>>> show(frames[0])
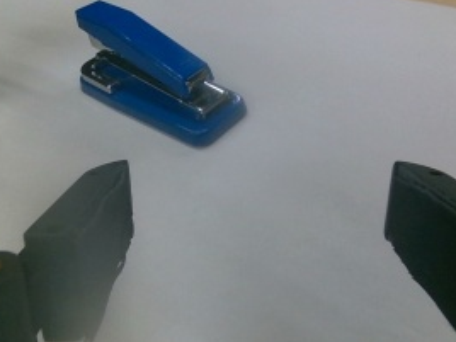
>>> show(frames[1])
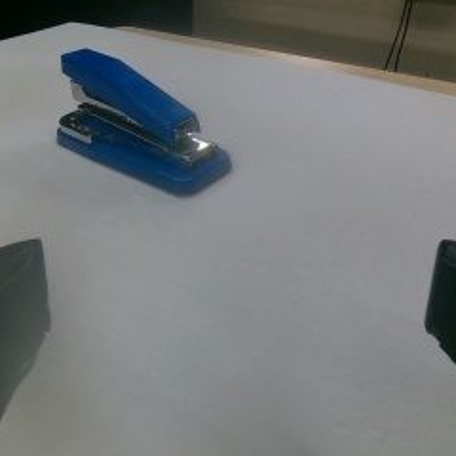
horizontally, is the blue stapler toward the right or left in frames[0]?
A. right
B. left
B
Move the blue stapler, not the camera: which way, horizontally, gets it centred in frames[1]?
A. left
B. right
B
